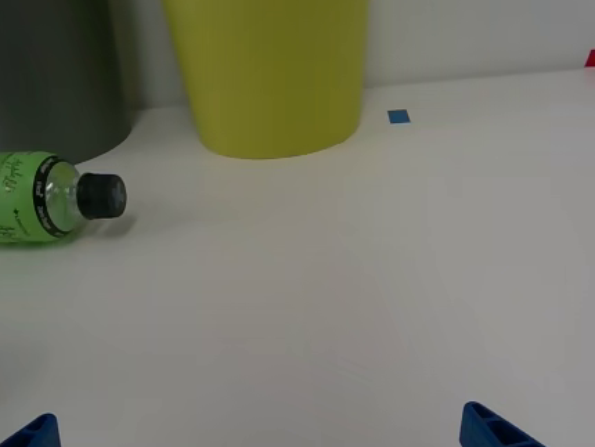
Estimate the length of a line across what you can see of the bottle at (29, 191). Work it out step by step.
Real size ~ 6.4 cm
Edges: (29, 151), (29, 244)
Size in pixels = 244 - 151 = 93 px
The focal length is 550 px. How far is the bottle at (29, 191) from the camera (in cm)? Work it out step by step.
Depth = focal length * real size / size in pixels = 550 * 6.4 / 93 = 37.8 cm
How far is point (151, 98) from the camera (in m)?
0.63
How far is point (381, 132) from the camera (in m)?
0.50
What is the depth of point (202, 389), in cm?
25.6
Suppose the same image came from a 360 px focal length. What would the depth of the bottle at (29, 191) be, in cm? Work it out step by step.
Depth = focal length * real size / size in pixels = 360 * 6.4 / 93 = 24.8 cm
